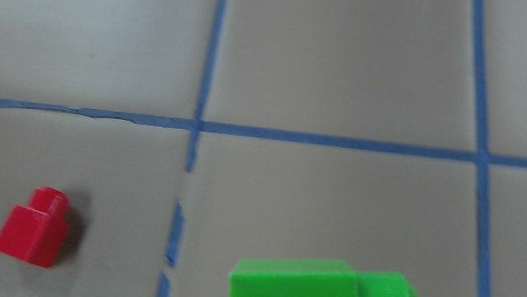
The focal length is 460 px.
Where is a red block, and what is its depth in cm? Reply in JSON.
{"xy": [33, 233], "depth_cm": 33.1}
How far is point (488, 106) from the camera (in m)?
0.389
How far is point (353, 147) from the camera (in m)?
0.380
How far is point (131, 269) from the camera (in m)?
0.351
